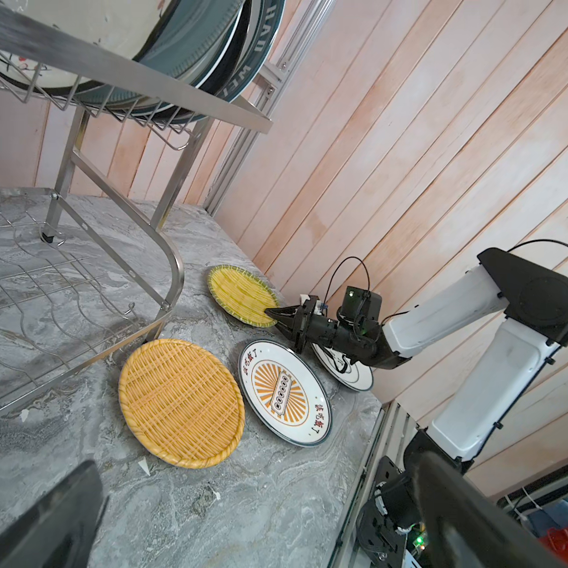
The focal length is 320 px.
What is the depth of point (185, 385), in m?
0.457
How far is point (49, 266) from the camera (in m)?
0.470
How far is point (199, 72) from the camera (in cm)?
22.3
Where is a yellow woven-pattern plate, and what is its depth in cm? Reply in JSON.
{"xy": [180, 397], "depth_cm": 43.9}
